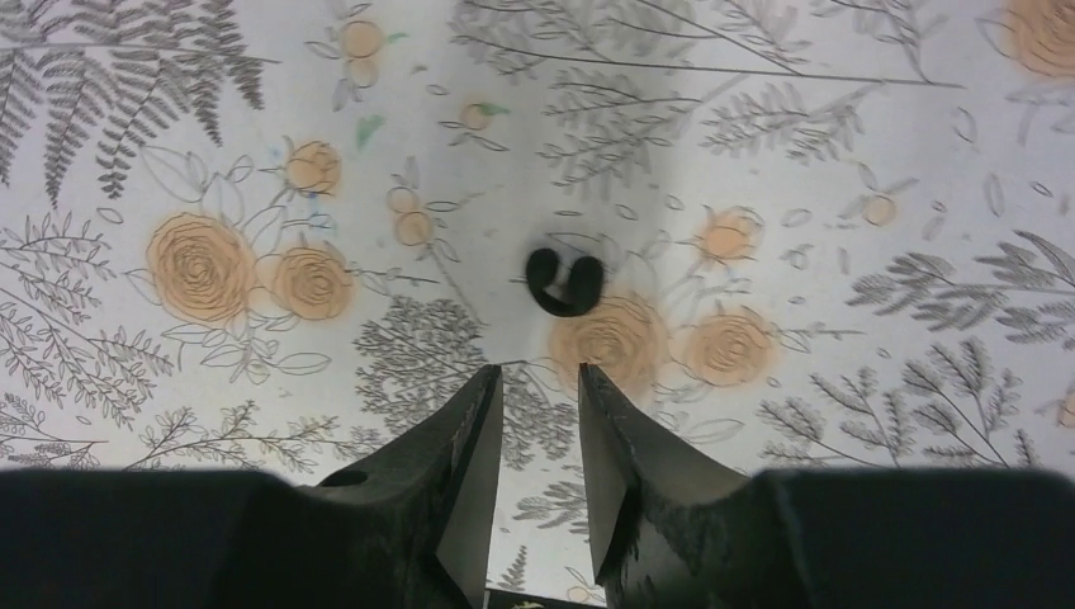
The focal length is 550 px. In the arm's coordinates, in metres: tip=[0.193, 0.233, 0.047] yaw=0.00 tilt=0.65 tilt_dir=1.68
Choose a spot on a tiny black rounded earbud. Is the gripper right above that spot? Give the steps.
Tiny black rounded earbud: pixel (583, 286)
Going straight down, the gripper lands at: (551, 334)
Error right in the image ≈ 0.011 m
Error up in the image ≈ 0.017 m
Image right, in the arm's axes = (cos(yaw), sin(yaw)) = (cos(0.00), sin(0.00)) = (1.000, 0.000)
Image up, in the arm's axes = (-sin(yaw), cos(yaw)) = (0.000, 1.000)
Move = error right × image right + error up × image up = 0.011 × (1.000, 0.000) + 0.017 × (0.000, 1.000) = (0.011, 0.017) m
New position = tip + move = (0.193, 0.233) + (0.011, 0.017) = (0.204, 0.250) m
Length of the move = √(0.011² + 0.017²) = 0.02025 m
Lined up (within 0.02 m)? 0.02025 ≥ 0.02, so no
